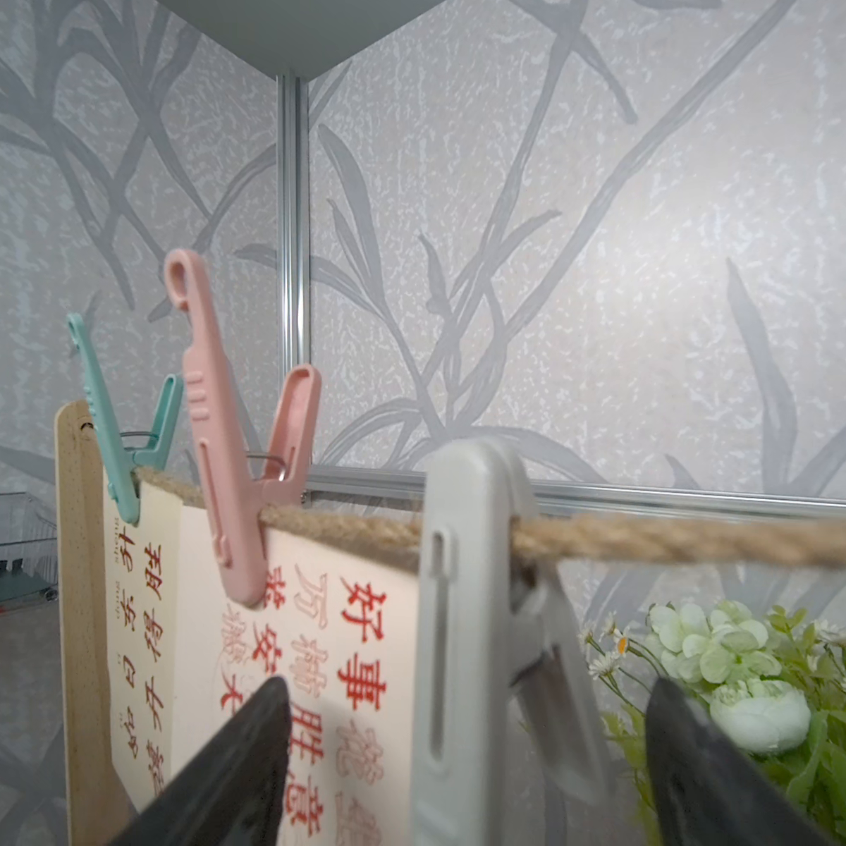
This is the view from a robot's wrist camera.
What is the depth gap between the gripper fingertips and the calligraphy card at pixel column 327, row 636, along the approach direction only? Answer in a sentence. Only counting the approach direction, the calligraphy card at pixel column 327, row 636 is forward of the fingertip plane by 1.0 centimeters.
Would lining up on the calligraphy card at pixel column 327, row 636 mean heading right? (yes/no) No
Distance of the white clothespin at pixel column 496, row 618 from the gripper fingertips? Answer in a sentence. The Euclidean distance from the gripper fingertips to the white clothespin at pixel column 496, row 618 is 4.4 centimeters.
